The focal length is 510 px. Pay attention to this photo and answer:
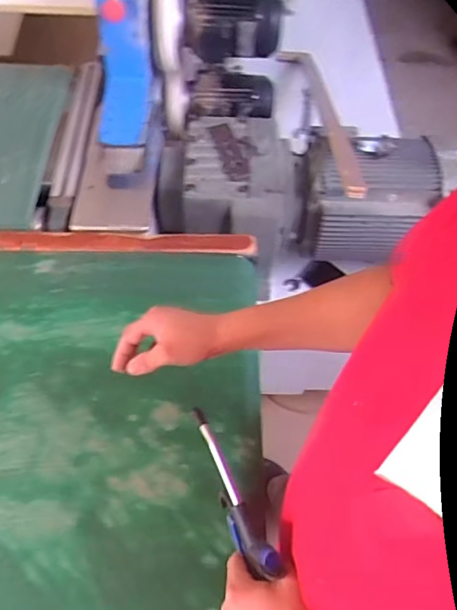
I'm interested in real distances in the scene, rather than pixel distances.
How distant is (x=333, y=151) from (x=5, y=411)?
0.769 metres

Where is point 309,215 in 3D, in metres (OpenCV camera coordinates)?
(0.170, -0.187, 1.067)

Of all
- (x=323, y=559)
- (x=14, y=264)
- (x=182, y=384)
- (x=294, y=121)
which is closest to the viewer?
(x=323, y=559)

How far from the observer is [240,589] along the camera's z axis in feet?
1.600

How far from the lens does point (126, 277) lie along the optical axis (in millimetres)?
830

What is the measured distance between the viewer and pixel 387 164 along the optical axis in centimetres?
102.5

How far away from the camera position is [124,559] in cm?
60.2

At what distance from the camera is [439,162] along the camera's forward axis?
1.015 meters

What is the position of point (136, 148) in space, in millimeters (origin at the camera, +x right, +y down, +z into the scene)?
(-184, -311, 1009)

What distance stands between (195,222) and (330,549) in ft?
2.398

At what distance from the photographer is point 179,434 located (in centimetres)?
68.5

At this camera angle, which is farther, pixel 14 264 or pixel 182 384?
pixel 14 264

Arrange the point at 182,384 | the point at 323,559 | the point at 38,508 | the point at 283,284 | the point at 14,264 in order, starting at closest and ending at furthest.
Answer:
1. the point at 323,559
2. the point at 38,508
3. the point at 182,384
4. the point at 14,264
5. the point at 283,284

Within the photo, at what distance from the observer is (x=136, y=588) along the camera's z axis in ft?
1.931

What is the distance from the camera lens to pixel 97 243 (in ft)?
2.837

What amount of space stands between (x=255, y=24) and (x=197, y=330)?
0.728m

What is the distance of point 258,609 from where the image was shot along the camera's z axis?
0.470 metres

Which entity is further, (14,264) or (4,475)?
(14,264)

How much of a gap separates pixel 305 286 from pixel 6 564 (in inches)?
33.37

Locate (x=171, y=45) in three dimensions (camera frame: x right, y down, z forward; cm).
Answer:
(-12.4, -56.7, 110.6)

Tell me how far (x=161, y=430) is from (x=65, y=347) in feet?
0.643

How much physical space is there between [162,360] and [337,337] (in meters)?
0.197

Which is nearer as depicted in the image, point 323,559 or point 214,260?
point 323,559
